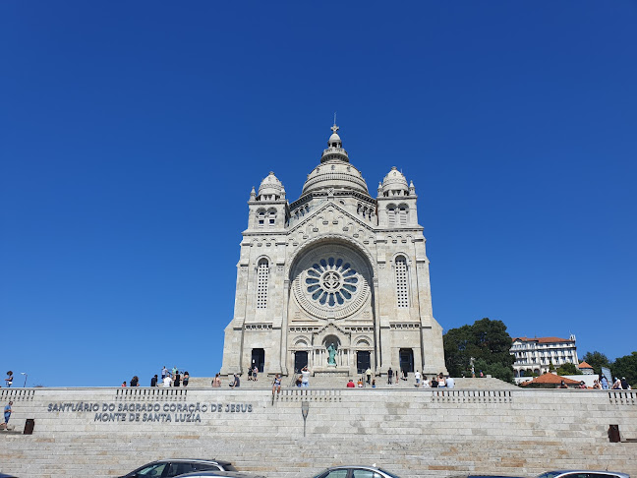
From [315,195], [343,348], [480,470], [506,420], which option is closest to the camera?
[480,470]

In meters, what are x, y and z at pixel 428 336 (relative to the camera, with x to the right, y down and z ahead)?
(8.62, 7.69, 36.84)

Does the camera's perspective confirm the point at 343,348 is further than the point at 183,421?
Yes

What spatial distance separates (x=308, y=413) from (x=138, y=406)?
8.81 metres

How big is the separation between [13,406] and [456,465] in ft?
73.7

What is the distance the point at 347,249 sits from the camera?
4247 centimetres

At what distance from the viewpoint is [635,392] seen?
22812mm

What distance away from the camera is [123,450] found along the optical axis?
69.5 feet

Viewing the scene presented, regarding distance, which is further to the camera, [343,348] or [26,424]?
[343,348]

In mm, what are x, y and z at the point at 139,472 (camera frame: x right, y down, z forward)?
(-5626, 7322, 14688)

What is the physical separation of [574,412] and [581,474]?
10033 mm

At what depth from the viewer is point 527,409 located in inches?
899

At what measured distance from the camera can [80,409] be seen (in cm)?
2430

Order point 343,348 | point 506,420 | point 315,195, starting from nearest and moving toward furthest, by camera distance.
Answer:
point 506,420, point 343,348, point 315,195

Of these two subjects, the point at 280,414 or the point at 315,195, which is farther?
the point at 315,195

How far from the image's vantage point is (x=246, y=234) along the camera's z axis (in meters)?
41.9

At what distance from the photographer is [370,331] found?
38.8m

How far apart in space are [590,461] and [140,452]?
19.5m

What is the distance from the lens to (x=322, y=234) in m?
41.6

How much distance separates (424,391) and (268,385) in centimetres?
1236

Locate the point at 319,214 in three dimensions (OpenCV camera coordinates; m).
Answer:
(0.13, -2.19, 42.53)

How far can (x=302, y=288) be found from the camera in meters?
41.4

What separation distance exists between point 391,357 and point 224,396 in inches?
659
